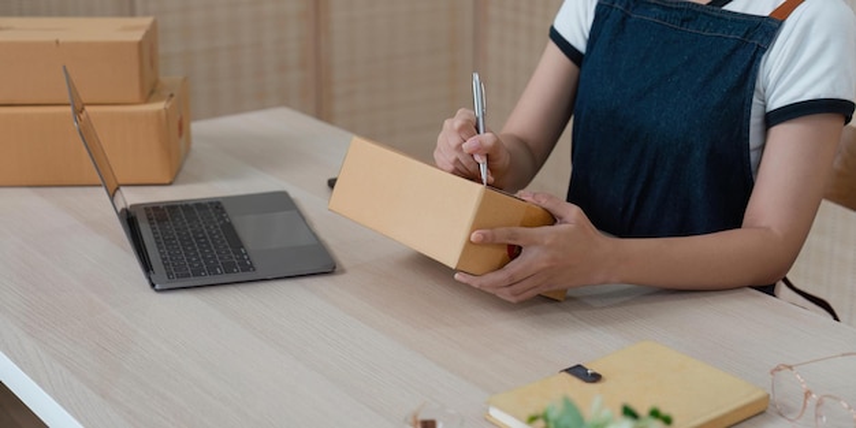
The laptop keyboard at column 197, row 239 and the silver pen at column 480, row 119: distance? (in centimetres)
36.4 centimetres

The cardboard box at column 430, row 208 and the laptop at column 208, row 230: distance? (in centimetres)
34.0 centimetres

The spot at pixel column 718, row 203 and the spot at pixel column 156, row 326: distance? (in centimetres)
73.0 centimetres

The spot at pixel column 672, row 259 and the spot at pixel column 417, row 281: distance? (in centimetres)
28.6 centimetres

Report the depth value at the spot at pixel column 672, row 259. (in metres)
1.943 metres

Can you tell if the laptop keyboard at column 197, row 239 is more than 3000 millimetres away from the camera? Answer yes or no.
no

